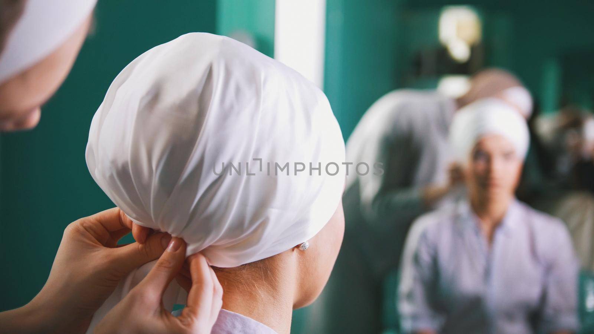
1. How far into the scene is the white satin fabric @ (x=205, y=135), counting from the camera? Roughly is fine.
I'd estimate 0.67m.
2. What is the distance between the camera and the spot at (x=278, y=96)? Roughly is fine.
Around 0.69m.
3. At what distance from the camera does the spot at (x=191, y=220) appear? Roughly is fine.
It's 0.69m away.
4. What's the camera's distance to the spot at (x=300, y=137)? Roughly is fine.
0.70m from the camera.
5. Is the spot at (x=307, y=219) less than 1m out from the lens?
Yes.
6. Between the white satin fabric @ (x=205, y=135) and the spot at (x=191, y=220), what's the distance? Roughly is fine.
I'd say 0.08m.
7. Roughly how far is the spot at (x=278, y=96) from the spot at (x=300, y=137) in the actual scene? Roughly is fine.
Just about 0.04m.
